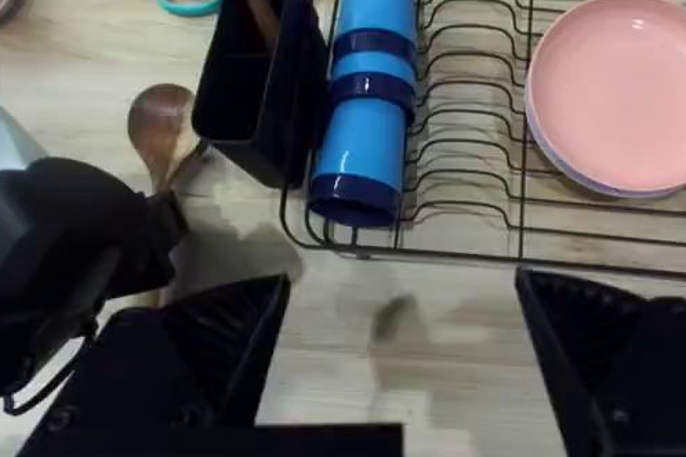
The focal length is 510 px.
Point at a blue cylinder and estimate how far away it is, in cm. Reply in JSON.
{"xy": [359, 166], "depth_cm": 38.4}
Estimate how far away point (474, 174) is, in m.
0.477
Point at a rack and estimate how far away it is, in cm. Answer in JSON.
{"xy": [494, 209], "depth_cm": 46.9}
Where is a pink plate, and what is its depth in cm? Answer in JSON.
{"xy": [632, 78], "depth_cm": 44.7}
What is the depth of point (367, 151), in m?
0.389
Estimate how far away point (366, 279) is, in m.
0.462
